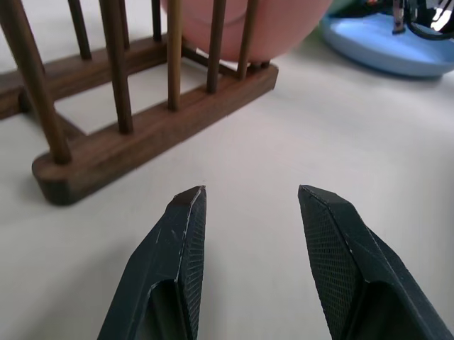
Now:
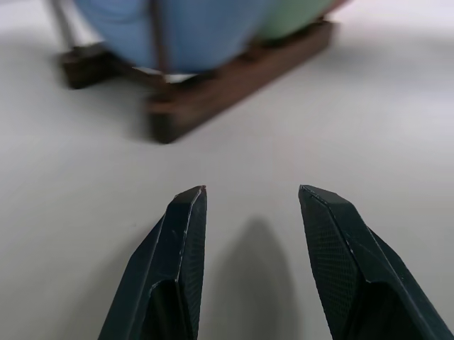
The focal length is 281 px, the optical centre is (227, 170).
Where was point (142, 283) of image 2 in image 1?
on the gripper
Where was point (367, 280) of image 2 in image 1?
on the gripper
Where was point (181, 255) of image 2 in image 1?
on the gripper
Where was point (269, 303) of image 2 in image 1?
out of view
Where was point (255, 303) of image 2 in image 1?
out of view
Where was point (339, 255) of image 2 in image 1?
on the gripper
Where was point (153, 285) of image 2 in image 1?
on the gripper
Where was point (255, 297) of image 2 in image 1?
out of view
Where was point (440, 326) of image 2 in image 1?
on the gripper
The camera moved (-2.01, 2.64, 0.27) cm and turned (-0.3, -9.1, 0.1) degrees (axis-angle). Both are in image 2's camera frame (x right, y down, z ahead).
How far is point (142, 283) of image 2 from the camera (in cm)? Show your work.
Same point in image 1: it moves with the camera, so can't triangulate
Depth by eye: about 6.1 cm
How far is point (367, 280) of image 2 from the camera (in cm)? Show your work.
Same point in image 1: it moves with the camera, so can't triangulate
Depth by eye: about 6.0 cm
